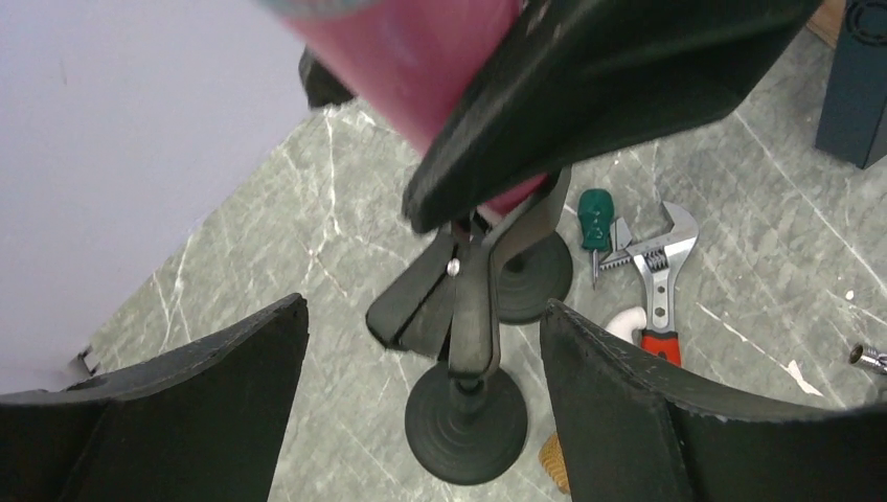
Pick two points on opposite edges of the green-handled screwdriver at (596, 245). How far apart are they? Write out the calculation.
Physical span ≈ 8.8 cm
Edge pixels: (596, 188), (596, 280)
Apparent span = 280 − 188 = 92 px
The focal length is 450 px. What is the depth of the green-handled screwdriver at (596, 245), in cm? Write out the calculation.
Distance = focal length × physical span ÷ apparent span = 450 × 8.8 ÷ 92 = 43.0 cm
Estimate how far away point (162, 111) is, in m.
0.461
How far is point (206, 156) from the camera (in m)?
0.527
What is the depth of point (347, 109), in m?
0.572
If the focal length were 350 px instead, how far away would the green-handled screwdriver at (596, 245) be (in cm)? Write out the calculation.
Distance = focal length × physical span ÷ apparent span = 350 × 8.8 ÷ 92 = 33.5 cm
